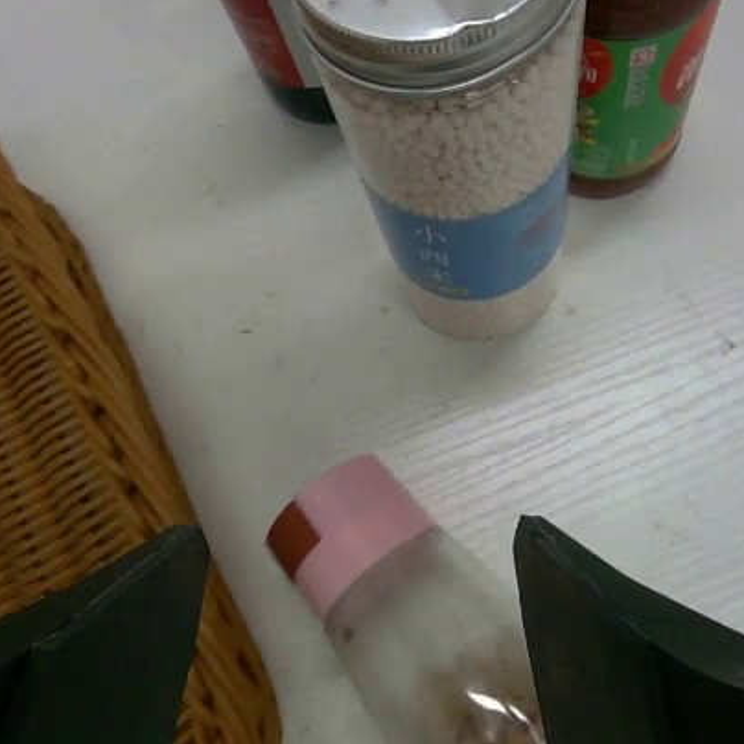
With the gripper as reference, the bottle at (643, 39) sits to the right.
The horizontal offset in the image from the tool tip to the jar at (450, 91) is 0.019 m to the right.
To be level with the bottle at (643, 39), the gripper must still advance 0.127 m.
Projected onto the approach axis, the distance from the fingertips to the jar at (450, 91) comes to 0.061 m.
